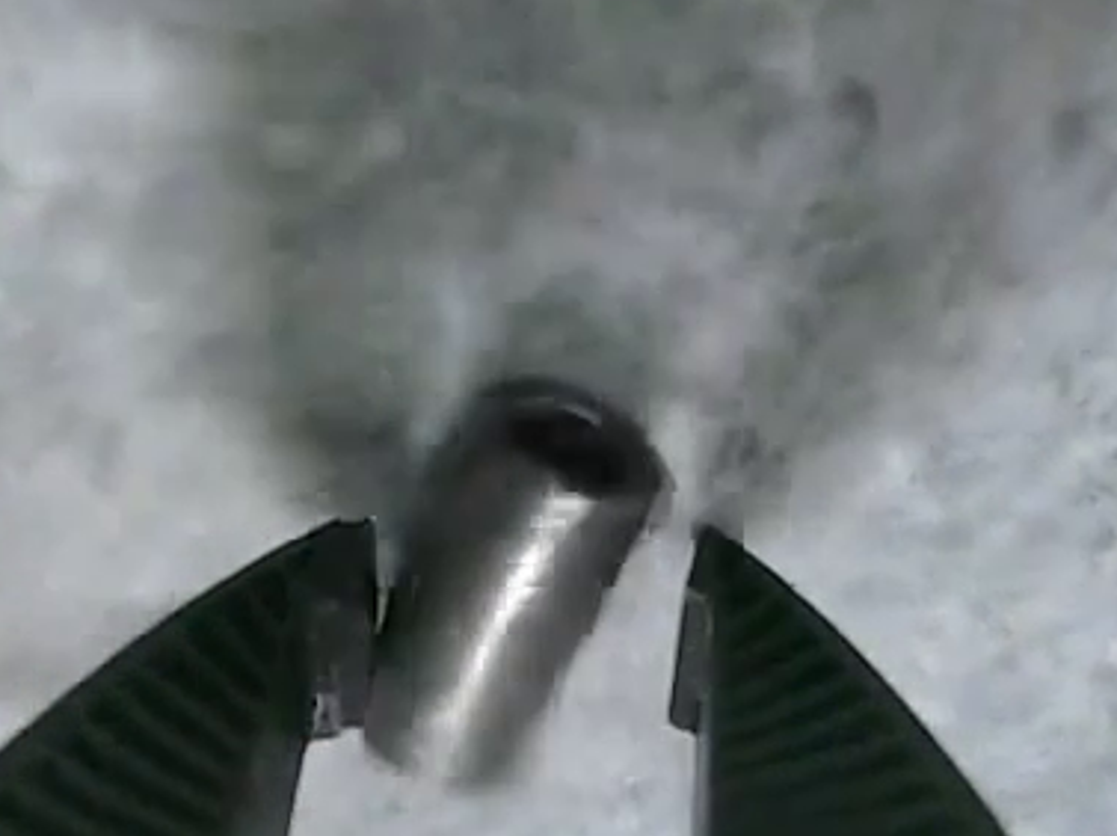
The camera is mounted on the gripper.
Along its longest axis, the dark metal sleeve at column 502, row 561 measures 38 mm.
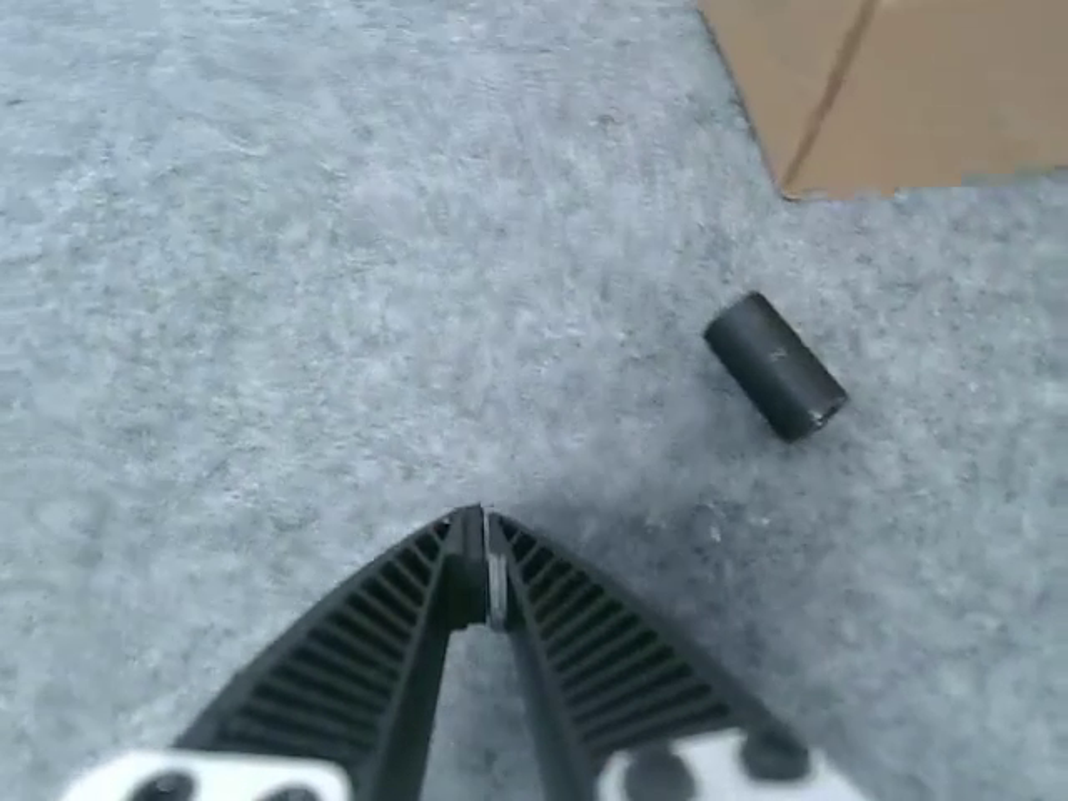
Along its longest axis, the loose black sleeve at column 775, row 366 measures 36 mm.
